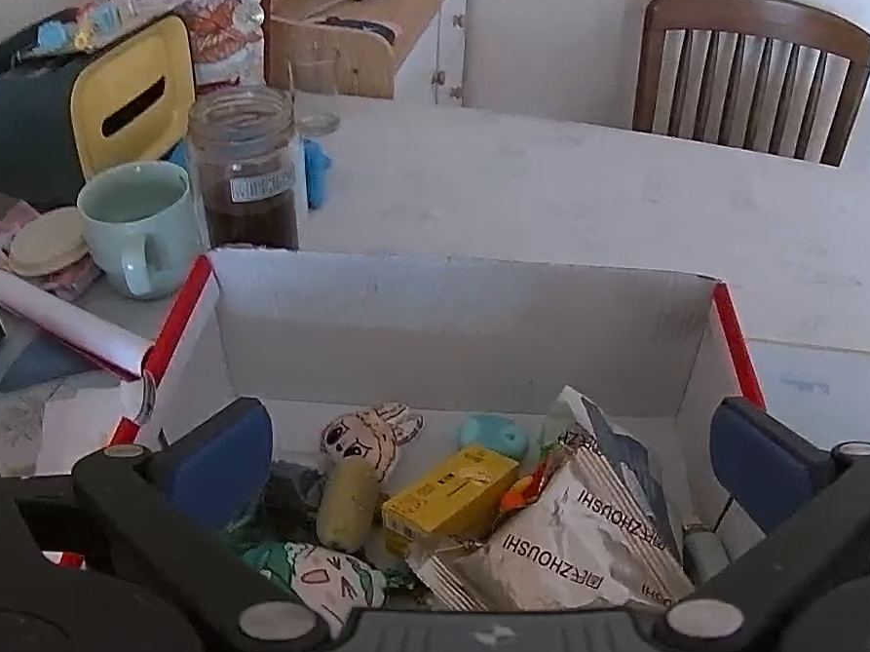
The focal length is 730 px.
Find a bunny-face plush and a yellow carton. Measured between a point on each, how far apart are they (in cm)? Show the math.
Bunny-face plush: at (372, 433), depth ~ 36.9 cm
Yellow carton: at (459, 494), depth ~ 32.8 cm
Difference across the image ~ 5.0 cm
Depth difference = 36.9 - 32.8 = 4.1 cm
Straight-line distance = sqrt(difference across the image**2 + depth difference**2) = sqrt(5.0**2 + 4.1**2) = 6.5 cm
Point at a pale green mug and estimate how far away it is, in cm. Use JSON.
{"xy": [129, 244], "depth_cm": 43.3}
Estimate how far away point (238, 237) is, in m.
0.372
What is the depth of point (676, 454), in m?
0.404
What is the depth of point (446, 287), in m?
0.379
